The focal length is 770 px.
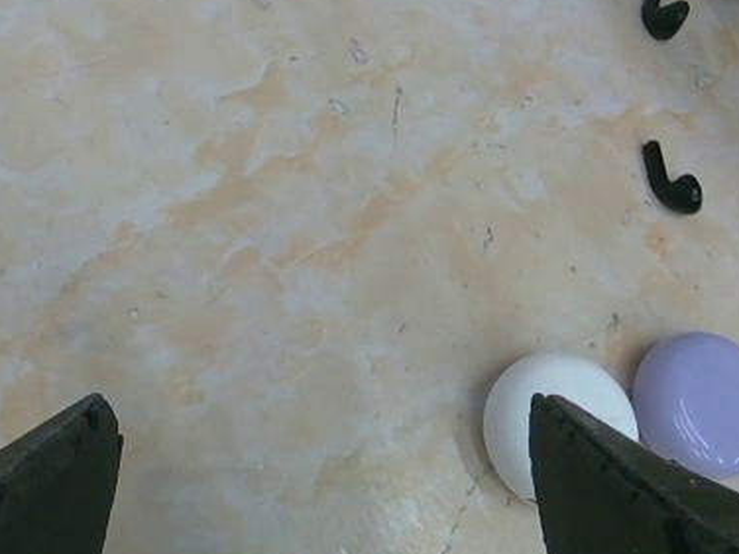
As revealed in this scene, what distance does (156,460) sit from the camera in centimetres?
20.5

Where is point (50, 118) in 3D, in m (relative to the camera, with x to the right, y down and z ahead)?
(-0.098, -0.048, 0.231)

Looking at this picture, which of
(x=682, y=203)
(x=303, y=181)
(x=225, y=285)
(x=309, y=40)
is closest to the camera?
(x=225, y=285)

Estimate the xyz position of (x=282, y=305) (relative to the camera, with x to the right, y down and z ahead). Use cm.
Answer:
(-2.7, 0.9, 23.5)

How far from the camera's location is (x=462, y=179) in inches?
10.81

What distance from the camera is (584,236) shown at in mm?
284

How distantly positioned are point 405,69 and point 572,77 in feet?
0.236

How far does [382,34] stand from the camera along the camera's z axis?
0.940 ft

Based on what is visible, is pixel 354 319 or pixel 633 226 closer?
pixel 354 319

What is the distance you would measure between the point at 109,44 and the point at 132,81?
0.015 meters

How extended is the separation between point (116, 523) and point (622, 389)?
17.0cm

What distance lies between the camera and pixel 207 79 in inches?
10.02

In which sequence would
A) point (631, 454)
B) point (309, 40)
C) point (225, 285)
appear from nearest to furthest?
point (631, 454) → point (225, 285) → point (309, 40)

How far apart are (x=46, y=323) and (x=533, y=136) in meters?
0.185

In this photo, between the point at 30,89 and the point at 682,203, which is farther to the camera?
the point at 682,203

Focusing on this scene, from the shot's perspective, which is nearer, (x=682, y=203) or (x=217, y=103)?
(x=217, y=103)

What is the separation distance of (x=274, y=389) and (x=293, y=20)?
0.134m

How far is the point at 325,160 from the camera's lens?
0.849 ft

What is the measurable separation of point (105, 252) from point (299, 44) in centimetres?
10.4

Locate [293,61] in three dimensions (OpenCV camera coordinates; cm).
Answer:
(-2.7, -7.4, 26.9)

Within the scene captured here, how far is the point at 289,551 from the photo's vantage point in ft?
0.684

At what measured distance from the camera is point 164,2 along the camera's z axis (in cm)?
26.0

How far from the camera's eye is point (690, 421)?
247 millimetres
